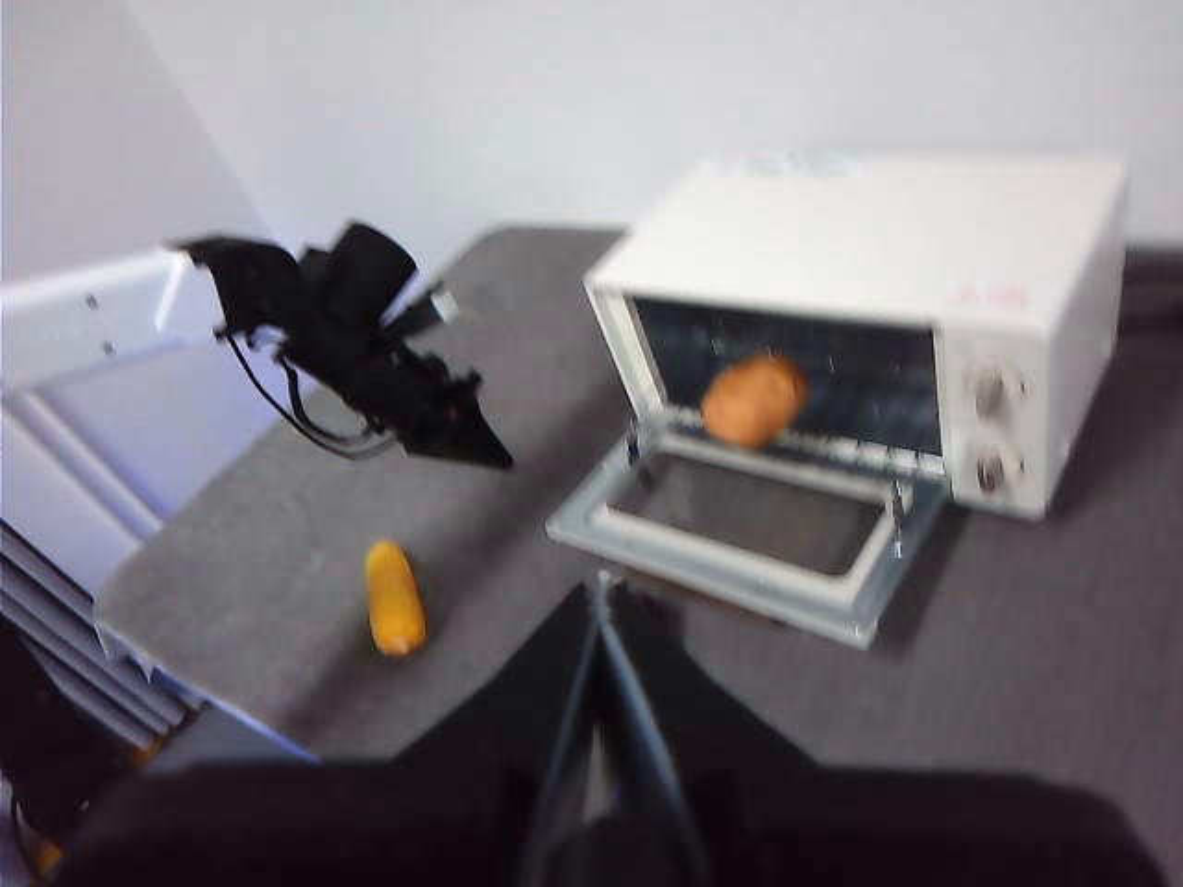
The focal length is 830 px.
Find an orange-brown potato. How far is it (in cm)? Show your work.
Pixel: (753, 401)
Edges: (711, 434), (796, 365)
Size in the image = sqrt((796 - 711)^2 + (434 - 365)^2) = 109 px
Actual size ≈ 8.4 cm
Depth = focal length * actual size / size in the image = 830 * 8.4 / 109 = 64.0 cm
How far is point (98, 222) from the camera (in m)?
1.400
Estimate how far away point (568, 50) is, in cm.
100.9
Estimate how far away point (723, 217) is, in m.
0.706
